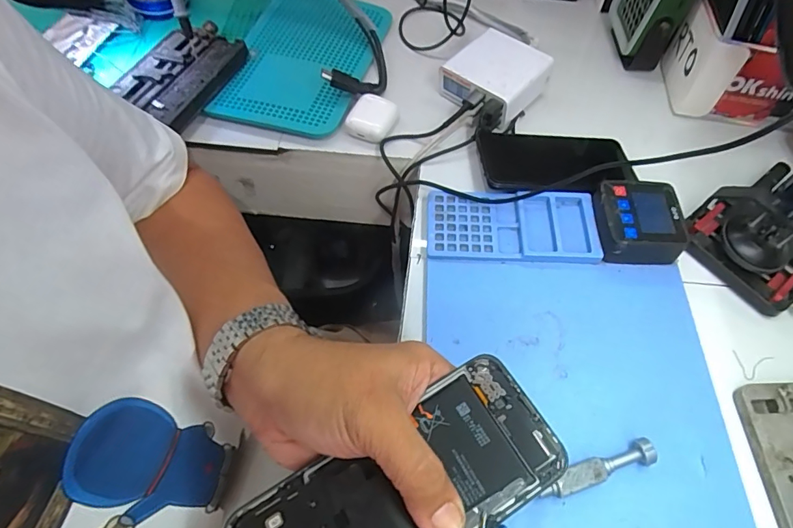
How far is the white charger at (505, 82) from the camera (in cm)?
49.1
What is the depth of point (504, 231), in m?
0.402
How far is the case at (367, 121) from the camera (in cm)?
46.1
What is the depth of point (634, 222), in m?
0.391
